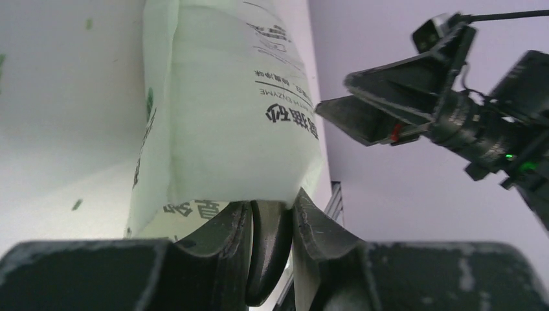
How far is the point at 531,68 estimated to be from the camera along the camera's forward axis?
264 mm

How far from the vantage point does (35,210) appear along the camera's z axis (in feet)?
0.498

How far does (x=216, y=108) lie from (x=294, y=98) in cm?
4.3

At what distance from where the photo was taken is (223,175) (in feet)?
0.382

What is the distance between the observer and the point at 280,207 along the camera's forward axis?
0.382ft

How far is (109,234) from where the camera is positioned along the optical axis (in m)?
0.188

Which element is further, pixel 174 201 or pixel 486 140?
pixel 486 140

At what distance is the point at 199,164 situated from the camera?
0.116 metres

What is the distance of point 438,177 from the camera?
604 mm

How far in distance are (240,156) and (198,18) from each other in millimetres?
91

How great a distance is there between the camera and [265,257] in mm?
105

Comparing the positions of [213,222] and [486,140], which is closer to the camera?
[213,222]

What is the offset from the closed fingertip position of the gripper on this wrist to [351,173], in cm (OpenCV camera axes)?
(19.1, 2.5, 54.4)

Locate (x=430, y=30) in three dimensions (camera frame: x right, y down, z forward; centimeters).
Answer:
(17.8, -14.4, 31.6)

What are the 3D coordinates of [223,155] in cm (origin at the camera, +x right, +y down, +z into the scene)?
(-2.2, -0.1, 11.9)

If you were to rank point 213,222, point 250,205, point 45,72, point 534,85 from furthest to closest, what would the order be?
1. point 534,85
2. point 45,72
3. point 250,205
4. point 213,222

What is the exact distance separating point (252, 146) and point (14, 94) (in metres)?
0.131

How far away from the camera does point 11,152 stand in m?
0.143

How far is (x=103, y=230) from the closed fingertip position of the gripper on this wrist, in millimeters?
124

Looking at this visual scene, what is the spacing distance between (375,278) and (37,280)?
0.038 m

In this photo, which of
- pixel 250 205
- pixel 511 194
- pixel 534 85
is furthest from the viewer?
pixel 511 194

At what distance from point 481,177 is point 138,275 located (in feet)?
1.236

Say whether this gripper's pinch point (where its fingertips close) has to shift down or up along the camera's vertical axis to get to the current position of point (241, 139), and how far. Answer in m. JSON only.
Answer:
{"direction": "up", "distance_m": 0.025}

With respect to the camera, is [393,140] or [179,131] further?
[393,140]

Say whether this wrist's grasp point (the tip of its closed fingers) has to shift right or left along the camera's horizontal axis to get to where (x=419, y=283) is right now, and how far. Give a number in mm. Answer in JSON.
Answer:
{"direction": "right", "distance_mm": 18}

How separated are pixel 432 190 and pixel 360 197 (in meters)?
0.165

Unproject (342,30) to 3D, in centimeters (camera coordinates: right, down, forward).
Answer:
(13.5, -25.6, 56.0)
